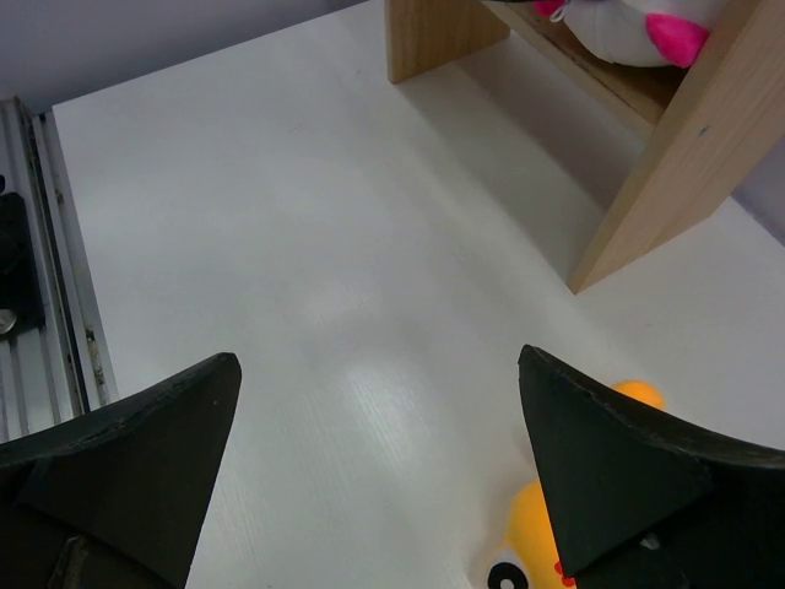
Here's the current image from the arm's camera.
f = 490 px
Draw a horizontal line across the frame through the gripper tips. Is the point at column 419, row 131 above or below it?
above

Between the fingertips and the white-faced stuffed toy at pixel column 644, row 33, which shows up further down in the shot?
the fingertips

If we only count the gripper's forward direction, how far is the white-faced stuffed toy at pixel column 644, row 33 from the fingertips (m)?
~0.222 m

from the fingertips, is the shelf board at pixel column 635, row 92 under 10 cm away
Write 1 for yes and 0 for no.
0

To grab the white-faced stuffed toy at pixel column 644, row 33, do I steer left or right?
right

